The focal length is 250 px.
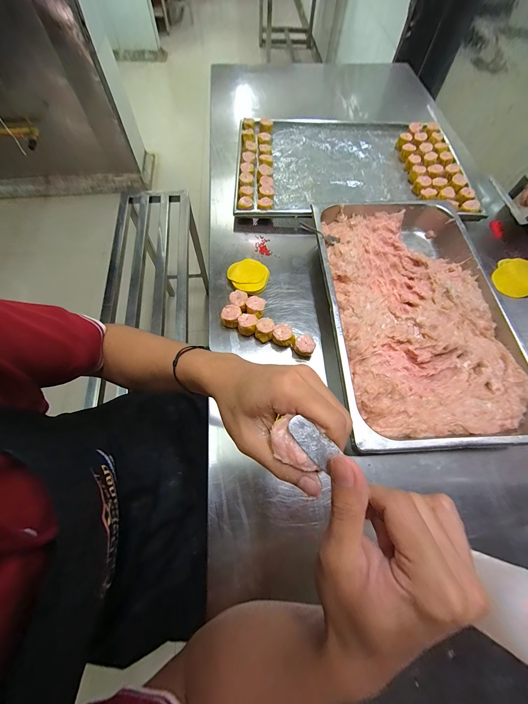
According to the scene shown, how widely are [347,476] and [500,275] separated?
69.0 centimetres

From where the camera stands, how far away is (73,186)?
1.879m

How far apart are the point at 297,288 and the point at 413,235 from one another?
0.338 metres

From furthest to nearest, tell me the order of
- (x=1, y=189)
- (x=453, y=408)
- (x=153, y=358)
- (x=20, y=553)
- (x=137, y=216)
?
(x=1, y=189) > (x=137, y=216) > (x=453, y=408) > (x=153, y=358) > (x=20, y=553)

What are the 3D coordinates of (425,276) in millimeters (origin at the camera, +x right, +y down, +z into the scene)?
(338, -159, 532)

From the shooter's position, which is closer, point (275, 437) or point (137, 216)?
point (275, 437)

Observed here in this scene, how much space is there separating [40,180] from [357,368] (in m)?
2.707

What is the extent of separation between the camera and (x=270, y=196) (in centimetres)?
64.0

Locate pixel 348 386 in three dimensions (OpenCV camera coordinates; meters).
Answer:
(0.133, 0.055, 0.402)

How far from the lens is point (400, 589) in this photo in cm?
13.6

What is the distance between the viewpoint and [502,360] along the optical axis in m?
0.442

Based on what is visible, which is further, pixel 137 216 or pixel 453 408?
pixel 137 216

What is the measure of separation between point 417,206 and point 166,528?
812 millimetres

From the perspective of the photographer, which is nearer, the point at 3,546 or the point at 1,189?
the point at 3,546

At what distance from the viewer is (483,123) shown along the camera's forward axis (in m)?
1.242

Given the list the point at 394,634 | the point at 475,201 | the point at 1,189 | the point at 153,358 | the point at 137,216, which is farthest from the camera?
the point at 1,189

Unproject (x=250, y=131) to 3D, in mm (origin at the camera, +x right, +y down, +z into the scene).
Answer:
(-40, -647, 747)

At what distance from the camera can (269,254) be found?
0.599m

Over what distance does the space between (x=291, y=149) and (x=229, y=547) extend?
98.8 cm

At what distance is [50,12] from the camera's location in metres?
1.245

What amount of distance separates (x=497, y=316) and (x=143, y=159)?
258.4cm

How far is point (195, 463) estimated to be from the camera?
1.488 feet

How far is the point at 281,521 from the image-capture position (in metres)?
0.373
